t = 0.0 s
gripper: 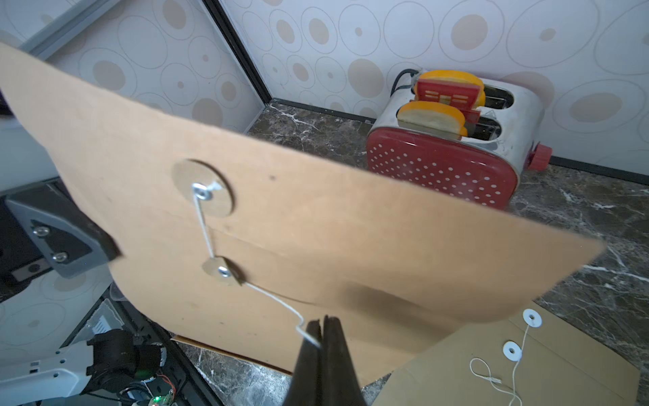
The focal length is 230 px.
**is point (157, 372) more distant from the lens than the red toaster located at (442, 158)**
Yes.

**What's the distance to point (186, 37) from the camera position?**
25.1 inches.

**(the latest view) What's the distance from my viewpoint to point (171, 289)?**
6.3 inches.

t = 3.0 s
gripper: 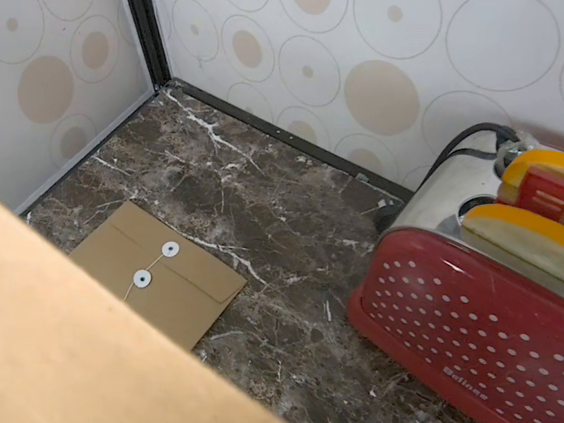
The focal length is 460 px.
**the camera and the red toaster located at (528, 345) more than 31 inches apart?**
No.

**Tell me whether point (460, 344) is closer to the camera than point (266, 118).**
Yes.

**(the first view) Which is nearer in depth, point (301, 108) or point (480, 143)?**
Point (480, 143).

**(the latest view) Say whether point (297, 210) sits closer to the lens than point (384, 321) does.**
No.

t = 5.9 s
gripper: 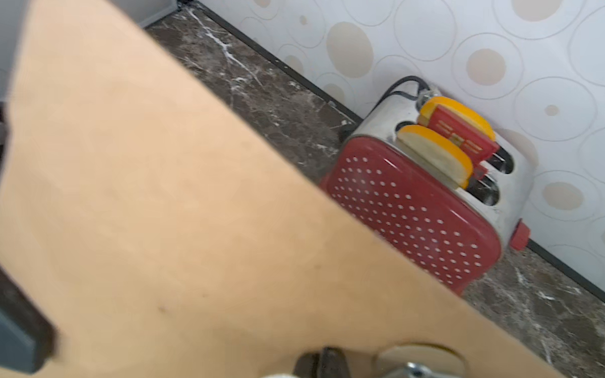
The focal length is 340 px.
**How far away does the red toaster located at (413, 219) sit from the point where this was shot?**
17.6 inches.

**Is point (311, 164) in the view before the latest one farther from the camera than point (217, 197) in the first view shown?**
Yes.

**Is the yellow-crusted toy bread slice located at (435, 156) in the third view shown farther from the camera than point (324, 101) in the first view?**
No.

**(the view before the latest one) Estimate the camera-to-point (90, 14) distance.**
29.2 inches.

